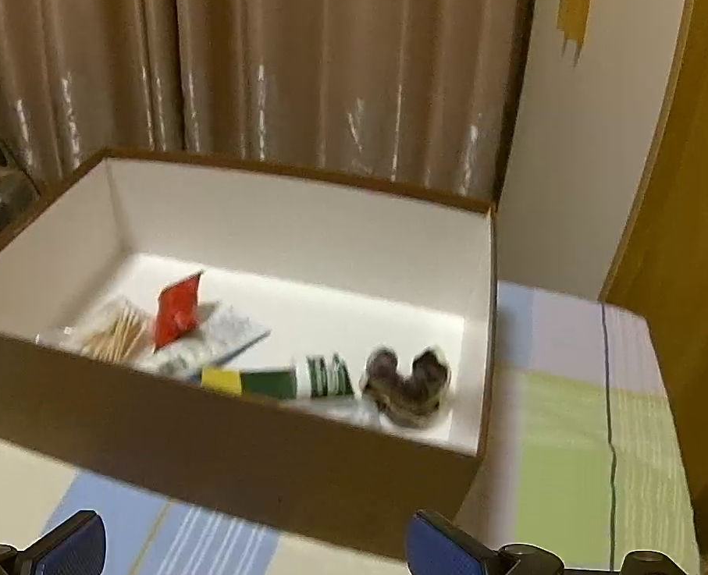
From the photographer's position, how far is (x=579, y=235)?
0.72 m

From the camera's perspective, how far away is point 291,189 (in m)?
0.47

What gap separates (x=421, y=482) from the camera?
0.883 ft

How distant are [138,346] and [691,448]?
711mm

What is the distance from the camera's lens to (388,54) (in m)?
1.28

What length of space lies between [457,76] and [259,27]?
46.4 centimetres

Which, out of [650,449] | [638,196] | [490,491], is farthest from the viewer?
[638,196]

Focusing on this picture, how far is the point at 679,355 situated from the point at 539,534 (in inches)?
15.11

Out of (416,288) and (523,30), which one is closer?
(416,288)

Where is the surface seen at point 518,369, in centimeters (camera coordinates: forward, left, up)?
(46.7, -13.8, -6.4)

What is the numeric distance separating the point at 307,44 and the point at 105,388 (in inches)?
48.20

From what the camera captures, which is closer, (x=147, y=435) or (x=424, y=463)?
(x=424, y=463)

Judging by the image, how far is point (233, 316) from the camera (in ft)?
1.59

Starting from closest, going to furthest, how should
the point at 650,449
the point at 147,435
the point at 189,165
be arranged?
the point at 147,435 → the point at 650,449 → the point at 189,165

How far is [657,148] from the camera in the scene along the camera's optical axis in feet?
1.61

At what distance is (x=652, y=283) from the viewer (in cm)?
56.8

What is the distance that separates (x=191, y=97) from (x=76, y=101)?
13.17 inches

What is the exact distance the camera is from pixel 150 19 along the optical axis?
4.031 ft

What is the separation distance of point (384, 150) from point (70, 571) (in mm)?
1404

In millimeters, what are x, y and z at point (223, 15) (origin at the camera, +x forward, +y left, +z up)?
(1298, 287, 676)

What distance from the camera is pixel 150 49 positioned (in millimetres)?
1285

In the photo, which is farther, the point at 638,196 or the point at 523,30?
the point at 523,30

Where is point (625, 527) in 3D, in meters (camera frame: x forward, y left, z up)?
(0.353, -0.198, -0.156)
